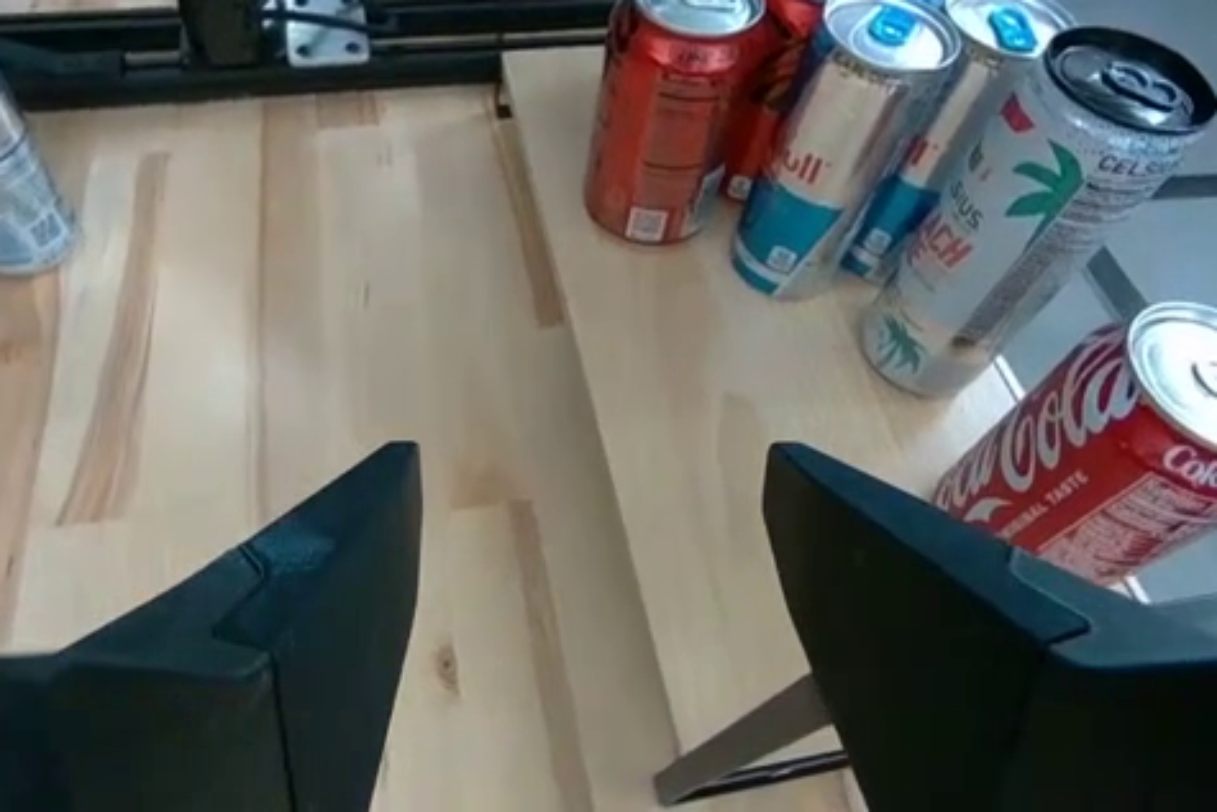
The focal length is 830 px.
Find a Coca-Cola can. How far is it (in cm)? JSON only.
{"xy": [1159, 439], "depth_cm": 23.1}
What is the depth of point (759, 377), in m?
0.375
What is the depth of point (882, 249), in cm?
39.2
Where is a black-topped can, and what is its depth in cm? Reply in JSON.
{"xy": [1108, 111], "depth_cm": 25.6}
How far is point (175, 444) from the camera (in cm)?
38.6
